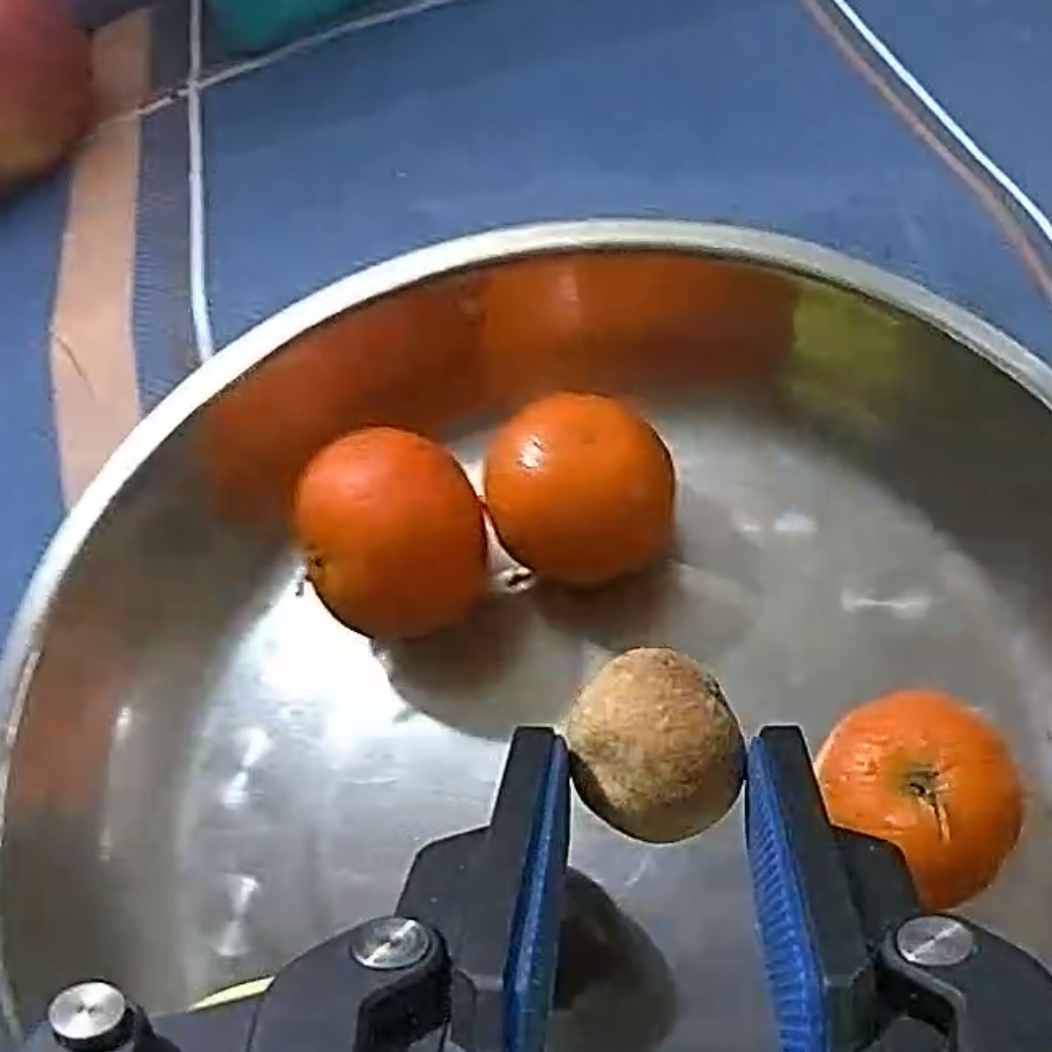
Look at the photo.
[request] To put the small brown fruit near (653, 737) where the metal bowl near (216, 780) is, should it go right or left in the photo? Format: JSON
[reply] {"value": "left"}
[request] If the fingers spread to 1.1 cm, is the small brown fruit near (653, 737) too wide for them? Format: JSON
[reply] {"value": true}
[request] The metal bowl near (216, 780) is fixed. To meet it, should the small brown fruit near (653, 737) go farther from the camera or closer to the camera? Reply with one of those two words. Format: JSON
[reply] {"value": "farther"}
